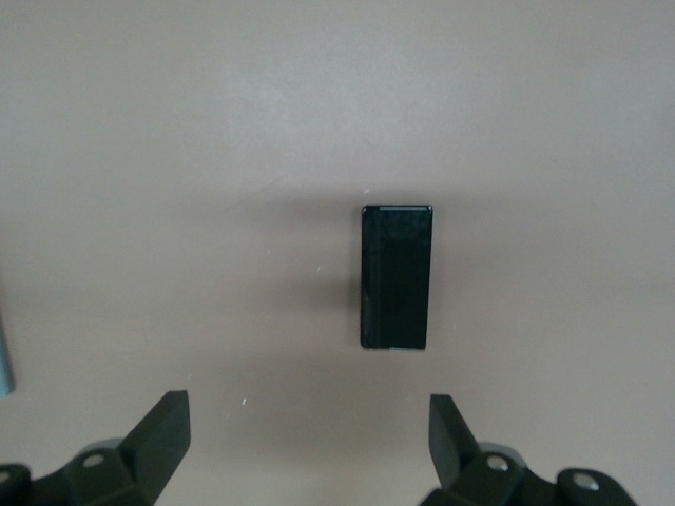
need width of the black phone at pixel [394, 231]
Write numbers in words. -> Seven centimetres.
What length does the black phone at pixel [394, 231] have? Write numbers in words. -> Fifteen centimetres.
